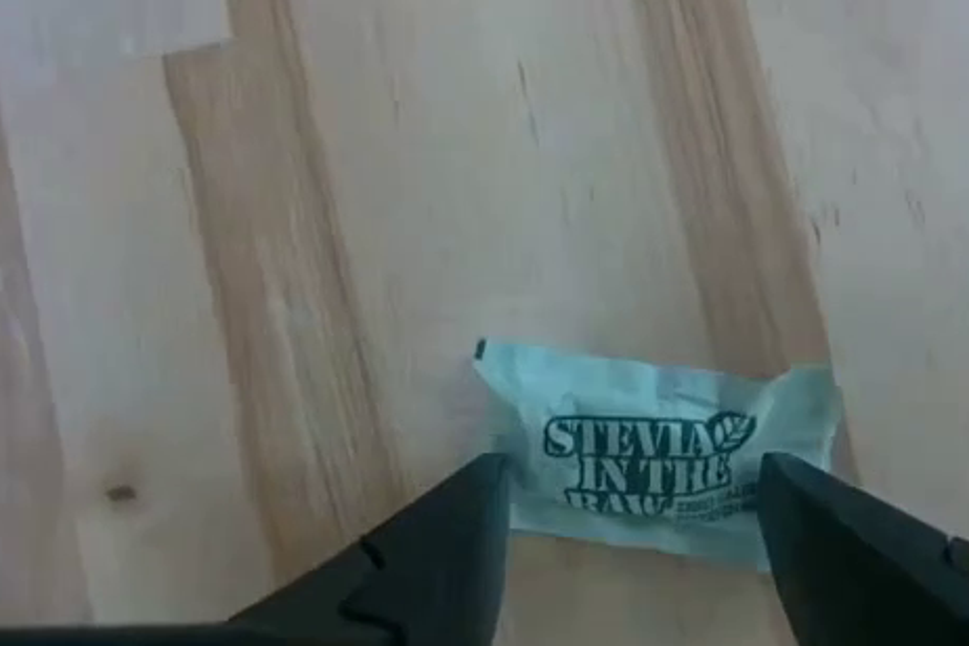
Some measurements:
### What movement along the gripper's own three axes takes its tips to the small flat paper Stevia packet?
0.0 in right / 0.3 in up / 0.2 in back.

